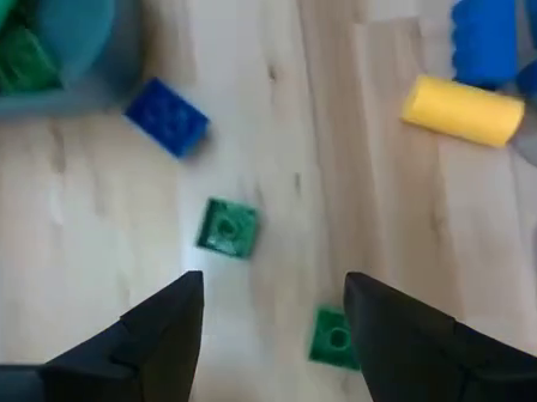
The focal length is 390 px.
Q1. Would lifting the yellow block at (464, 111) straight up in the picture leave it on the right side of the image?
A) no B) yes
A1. B)

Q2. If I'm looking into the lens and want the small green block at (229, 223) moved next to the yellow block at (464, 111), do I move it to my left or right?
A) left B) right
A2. A)

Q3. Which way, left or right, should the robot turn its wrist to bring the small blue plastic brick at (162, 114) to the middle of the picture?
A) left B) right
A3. A)

